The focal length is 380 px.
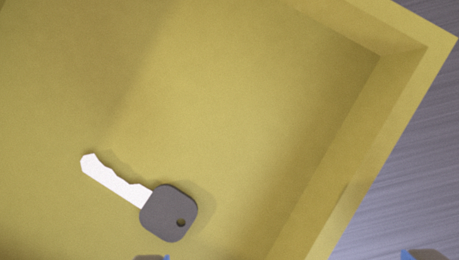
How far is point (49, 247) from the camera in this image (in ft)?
0.540

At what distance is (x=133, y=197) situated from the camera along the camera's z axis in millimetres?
159

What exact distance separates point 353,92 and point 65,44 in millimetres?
119

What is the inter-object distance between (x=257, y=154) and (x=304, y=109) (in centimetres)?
2.7

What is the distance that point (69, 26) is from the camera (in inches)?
6.07

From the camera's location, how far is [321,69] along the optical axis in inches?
6.18

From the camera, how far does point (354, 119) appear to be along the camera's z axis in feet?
0.486

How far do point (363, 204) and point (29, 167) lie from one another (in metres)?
0.143

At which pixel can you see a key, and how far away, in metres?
(150, 201), 0.159 metres

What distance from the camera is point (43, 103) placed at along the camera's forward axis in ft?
0.517

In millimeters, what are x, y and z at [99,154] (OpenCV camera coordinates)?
(-55, 10, 160)

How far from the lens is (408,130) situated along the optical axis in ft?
0.536

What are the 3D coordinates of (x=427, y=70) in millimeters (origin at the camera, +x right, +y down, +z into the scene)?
(62, -19, 121)

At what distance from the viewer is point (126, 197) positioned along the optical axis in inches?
6.27

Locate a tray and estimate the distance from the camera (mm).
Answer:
(176, 110), 158 mm

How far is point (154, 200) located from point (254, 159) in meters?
0.045
